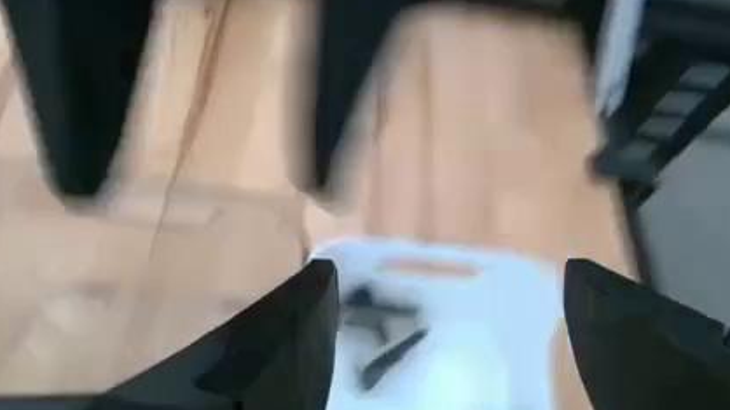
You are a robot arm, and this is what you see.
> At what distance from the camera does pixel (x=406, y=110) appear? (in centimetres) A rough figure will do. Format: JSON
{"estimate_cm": 46}
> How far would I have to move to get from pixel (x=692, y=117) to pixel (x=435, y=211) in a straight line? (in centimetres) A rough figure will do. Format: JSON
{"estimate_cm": 43}
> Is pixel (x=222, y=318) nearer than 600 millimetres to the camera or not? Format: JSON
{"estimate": true}
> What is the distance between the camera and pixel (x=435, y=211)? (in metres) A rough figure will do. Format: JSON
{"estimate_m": 0.41}
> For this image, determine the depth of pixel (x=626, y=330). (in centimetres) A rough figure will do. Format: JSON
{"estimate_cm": 8}
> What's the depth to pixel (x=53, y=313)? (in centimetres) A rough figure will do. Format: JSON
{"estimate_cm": 33}
